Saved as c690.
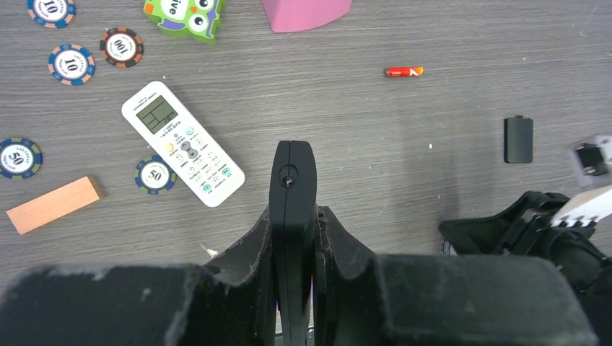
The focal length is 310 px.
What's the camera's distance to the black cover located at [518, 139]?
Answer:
38.9 cm
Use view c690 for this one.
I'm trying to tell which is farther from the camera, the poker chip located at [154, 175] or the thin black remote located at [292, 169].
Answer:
The poker chip
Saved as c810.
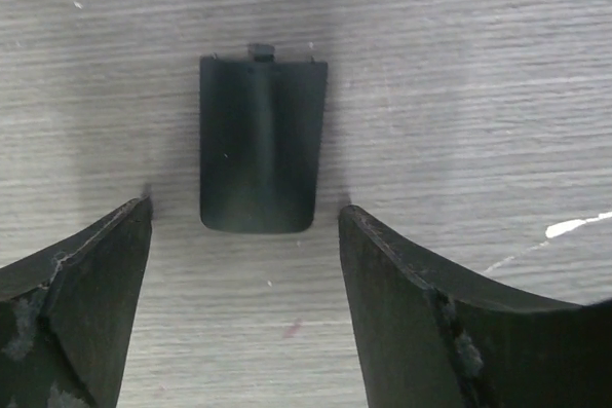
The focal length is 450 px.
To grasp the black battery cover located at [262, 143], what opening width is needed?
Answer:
3.8 cm
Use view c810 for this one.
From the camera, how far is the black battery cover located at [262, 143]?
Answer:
13.6 cm
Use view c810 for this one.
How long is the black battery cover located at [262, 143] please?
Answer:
6.1 cm
